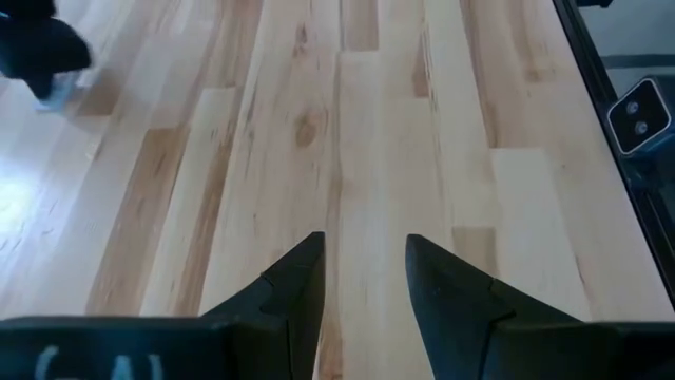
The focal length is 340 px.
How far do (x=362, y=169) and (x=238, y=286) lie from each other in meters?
0.13

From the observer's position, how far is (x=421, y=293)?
0.09 metres

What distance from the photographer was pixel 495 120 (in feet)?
0.97

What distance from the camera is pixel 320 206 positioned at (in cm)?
27.2

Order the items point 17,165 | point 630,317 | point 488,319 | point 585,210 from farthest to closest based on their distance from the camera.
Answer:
point 17,165 > point 585,210 > point 630,317 > point 488,319

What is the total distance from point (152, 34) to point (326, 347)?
386 mm

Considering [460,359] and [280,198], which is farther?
[280,198]

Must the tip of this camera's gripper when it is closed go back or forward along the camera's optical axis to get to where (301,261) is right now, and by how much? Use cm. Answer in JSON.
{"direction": "back", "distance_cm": 2.7}

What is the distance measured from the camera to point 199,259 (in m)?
0.26

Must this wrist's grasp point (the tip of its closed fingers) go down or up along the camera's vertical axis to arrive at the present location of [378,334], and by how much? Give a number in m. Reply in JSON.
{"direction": "down", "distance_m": 0.074}

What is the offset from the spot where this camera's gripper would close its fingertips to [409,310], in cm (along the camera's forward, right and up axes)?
(12.2, 3.7, -6.0)

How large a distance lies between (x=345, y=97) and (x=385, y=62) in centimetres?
5.8

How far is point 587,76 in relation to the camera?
0.31m

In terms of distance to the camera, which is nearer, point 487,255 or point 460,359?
point 460,359

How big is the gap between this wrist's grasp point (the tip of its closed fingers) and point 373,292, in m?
0.14

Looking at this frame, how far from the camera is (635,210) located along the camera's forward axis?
0.25m

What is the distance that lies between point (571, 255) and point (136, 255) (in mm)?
323

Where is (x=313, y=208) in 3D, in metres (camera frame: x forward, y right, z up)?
(0.271, -0.021, -0.012)

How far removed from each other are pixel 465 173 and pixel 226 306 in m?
0.25

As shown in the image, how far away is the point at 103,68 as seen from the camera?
368 mm

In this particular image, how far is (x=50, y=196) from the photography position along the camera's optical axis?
0.972ft

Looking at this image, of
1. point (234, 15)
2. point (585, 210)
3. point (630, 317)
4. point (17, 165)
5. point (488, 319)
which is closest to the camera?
point (488, 319)

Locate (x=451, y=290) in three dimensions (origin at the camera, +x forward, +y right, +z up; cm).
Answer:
(7.4, 2.4, -2.1)

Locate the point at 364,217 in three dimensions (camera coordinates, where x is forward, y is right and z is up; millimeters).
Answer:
(265, 19, -19)

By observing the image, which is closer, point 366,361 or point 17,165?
point 366,361

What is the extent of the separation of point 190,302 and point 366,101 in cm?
22.2

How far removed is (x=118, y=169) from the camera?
0.30 meters
